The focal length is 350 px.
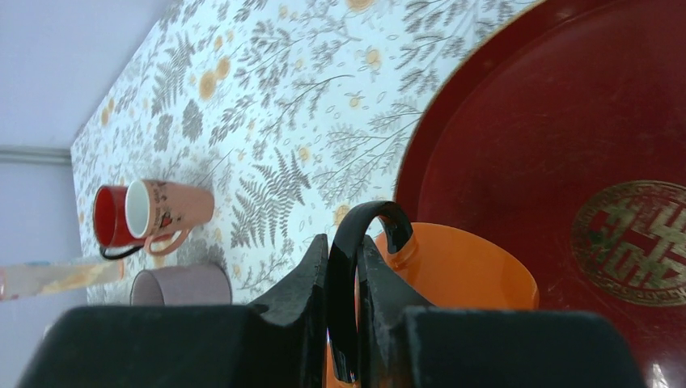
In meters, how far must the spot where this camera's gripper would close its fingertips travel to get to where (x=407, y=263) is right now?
0.030

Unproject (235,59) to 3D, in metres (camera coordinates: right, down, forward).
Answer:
(-0.140, -0.174, 0.437)

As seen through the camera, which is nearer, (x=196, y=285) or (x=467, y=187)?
(x=467, y=187)

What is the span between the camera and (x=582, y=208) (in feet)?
0.697

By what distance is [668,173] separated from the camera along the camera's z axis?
189mm

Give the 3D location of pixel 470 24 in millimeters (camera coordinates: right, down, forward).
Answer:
(92, -129, 258)

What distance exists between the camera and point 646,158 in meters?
0.194

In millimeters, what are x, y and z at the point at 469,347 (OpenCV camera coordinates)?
(11, 13, 31)

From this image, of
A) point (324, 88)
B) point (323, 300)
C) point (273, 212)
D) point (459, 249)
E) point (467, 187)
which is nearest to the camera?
point (323, 300)

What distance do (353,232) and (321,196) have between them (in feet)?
0.728

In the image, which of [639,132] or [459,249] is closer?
[459,249]

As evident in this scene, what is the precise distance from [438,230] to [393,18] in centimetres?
21.7

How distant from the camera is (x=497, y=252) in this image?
157 mm

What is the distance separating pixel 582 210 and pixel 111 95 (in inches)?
31.80

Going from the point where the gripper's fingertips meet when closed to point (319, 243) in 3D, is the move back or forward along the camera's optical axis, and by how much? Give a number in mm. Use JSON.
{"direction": "back", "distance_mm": 21}

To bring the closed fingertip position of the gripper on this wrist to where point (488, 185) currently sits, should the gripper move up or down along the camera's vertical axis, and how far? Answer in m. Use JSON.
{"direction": "up", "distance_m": 0.027}

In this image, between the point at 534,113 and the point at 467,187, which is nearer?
the point at 534,113

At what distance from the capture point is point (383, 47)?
30.4cm

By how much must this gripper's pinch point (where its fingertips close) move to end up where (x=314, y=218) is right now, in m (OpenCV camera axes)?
(-0.032, 0.003, 0.205)

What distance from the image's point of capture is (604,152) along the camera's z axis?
20.6 cm

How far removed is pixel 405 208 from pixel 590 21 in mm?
166

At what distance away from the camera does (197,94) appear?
1.610 ft

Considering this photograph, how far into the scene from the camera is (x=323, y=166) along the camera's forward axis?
34.7 centimetres

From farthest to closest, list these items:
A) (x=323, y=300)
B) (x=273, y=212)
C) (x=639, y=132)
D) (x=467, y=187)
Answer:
(x=273, y=212)
(x=467, y=187)
(x=639, y=132)
(x=323, y=300)

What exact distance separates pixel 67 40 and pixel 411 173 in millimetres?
643

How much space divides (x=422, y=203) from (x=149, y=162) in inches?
19.92

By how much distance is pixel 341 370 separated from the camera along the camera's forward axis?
11.8cm
